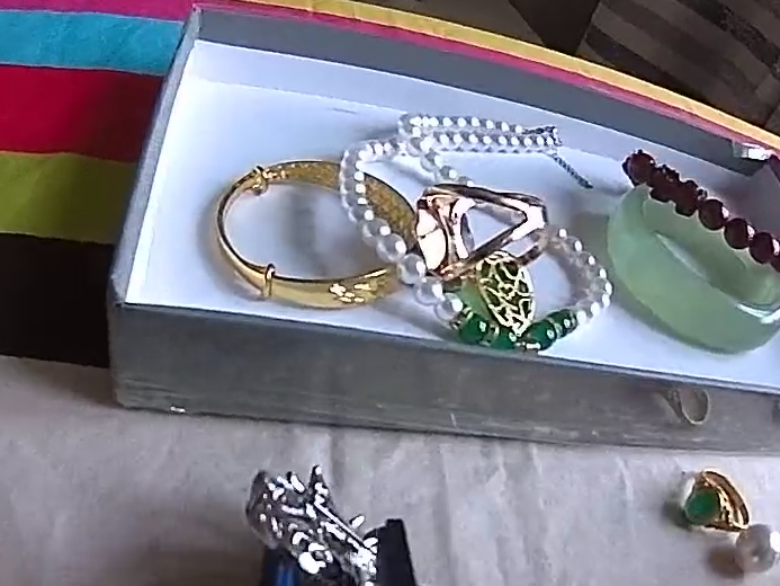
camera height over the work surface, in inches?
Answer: 5.1 inches
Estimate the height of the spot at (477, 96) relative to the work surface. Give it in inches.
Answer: 0.6 inches
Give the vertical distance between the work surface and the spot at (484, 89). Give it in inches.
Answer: 0.8 inches
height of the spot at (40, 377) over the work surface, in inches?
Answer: 0.0 inches
